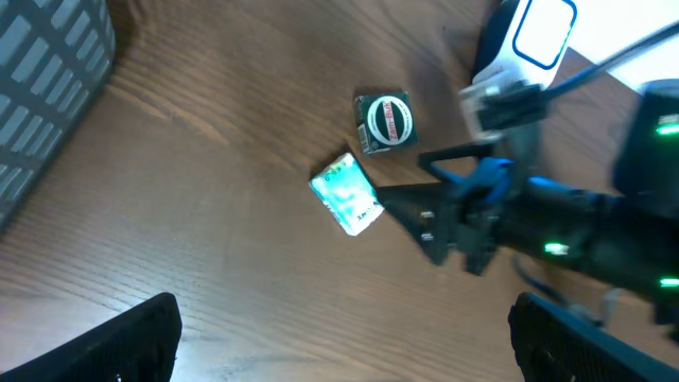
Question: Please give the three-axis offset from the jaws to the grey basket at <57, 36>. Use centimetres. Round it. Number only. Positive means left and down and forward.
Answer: [17, -7, 15]

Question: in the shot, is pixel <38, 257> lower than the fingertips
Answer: No.

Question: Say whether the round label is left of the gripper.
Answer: No.

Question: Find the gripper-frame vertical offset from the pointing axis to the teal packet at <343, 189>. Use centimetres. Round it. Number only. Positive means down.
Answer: 8

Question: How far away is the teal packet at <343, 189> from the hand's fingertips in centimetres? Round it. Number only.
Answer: 27

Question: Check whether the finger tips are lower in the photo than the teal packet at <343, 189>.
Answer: Yes.

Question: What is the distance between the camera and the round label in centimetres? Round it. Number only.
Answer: 39

